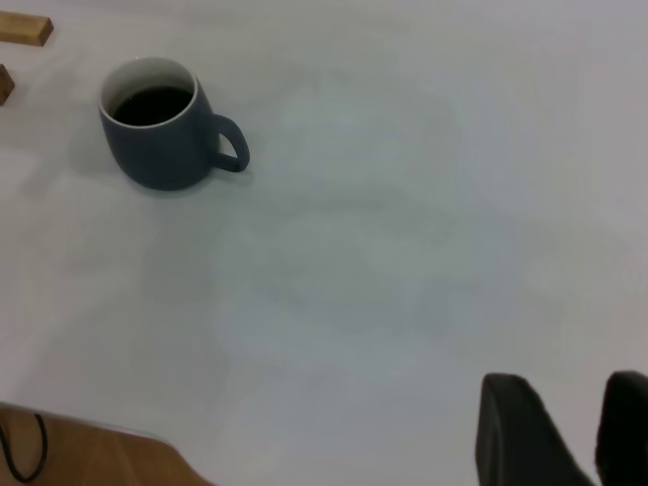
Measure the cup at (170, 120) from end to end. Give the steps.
Real span ≈ 11.5 cm
Edge pixels: (151, 57), (190, 185)
Apparent span = √((190 - 151)² + (185 - 57)²) = 134 px
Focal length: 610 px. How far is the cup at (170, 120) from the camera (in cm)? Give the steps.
Depth = focal length · real span / apparent span = 610 · 11.5 / 134 = 52.4 cm
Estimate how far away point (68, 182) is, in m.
0.570
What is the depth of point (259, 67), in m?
0.649
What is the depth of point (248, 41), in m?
0.668
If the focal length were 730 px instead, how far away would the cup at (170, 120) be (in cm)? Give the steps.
Depth = focal length · real span / apparent span = 730 · 11.5 / 134 = 62.6 cm
